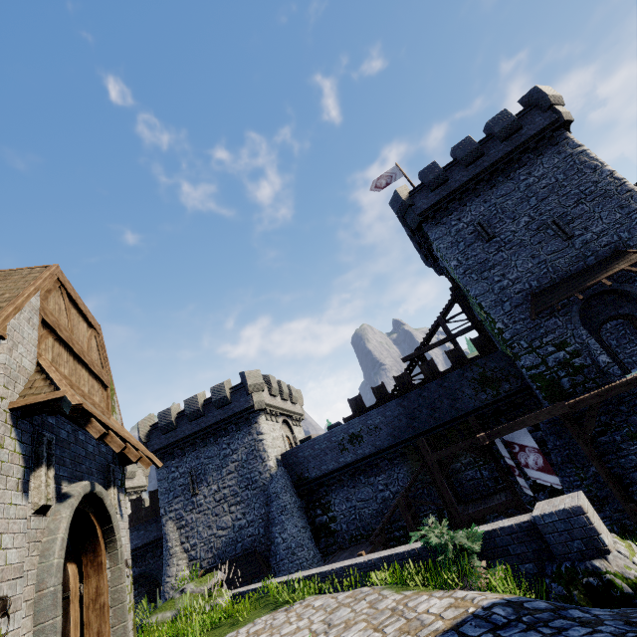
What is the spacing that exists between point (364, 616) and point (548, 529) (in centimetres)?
426

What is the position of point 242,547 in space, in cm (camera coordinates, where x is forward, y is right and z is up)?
(2175, -520, -1567)

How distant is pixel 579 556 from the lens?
6.32 m

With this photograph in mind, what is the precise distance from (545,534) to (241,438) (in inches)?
843

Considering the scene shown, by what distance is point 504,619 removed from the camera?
397cm

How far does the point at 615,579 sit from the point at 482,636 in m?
4.14

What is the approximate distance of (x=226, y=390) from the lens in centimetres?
2541

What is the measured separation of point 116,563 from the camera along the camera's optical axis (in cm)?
760

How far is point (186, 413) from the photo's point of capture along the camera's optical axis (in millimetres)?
25609

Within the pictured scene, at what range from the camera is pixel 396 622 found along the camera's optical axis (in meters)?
4.85

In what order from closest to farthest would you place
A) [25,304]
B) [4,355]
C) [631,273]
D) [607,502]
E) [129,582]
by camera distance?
[4,355]
[25,304]
[129,582]
[607,502]
[631,273]

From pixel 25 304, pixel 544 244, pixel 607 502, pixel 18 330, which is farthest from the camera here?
pixel 544 244

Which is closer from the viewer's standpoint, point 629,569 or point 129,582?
point 629,569

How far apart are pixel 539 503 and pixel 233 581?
2086 cm

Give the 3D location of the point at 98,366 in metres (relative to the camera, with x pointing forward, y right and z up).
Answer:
(9.52, -6.59, -1.44)

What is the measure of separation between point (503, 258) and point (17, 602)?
23.1 metres

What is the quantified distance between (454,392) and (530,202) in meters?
12.8

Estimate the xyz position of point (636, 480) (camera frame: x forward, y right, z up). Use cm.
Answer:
(1385, 1383, -703)

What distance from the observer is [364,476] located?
72.3 ft

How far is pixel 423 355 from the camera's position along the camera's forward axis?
980 inches

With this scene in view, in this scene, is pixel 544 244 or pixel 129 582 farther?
pixel 544 244

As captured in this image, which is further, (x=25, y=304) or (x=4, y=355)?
(x=25, y=304)

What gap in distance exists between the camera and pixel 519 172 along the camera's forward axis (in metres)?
20.4
